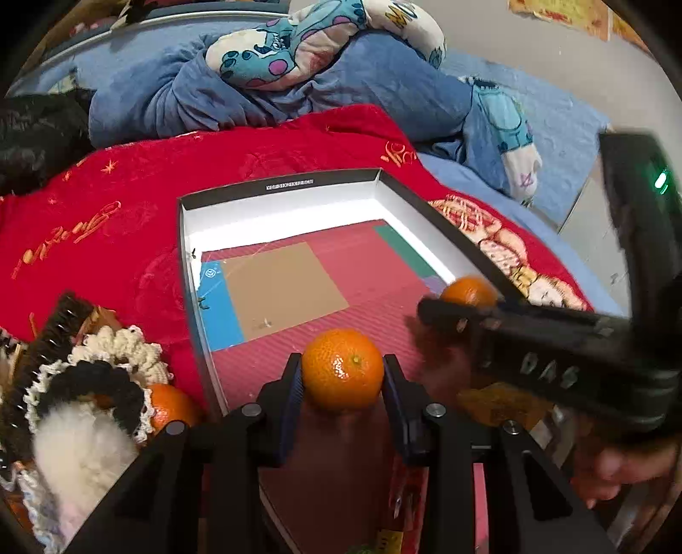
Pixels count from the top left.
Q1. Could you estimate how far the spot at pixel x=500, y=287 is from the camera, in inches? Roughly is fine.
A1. 7 inches

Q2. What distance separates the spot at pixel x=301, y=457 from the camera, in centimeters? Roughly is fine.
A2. 11 centimeters

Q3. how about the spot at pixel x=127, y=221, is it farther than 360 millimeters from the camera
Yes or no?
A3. no

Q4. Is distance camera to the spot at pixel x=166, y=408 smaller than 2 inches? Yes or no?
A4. no

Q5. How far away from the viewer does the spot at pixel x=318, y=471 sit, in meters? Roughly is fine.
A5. 0.10 meters

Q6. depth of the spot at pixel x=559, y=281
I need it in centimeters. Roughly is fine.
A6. 24 centimeters

